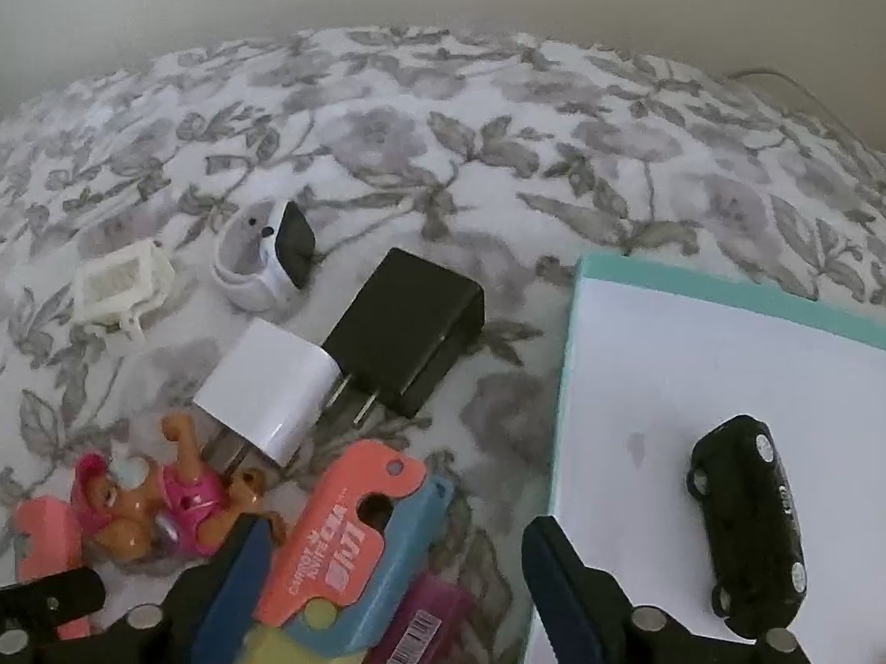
Which way, left or right, should the white hair clip at (x=119, y=291) be pushed, as seen from the camera, to bring it to the middle of the picture? Answer: right
Which way does the black charger at (x=407, y=331) slide in the picture if it's pulled toward the white hair clip at (x=119, y=291), left or right? Answer: left
Relative to the black toy car at (x=751, y=524), does the white hair clip at (x=119, y=291) belong to the foreground or the background of the shot? Answer: the background
If you widened the canvas to add room next to the black toy car at (x=751, y=524) on the side away from the white charger at (x=269, y=398), which edge would you extend, right or left? Answer: right
Tap the black toy car at (x=751, y=524) on its right side, camera view. Does the black toy car at (x=751, y=524) end up farther or closer, relative to the white charger at (x=269, y=398)? Answer: closer
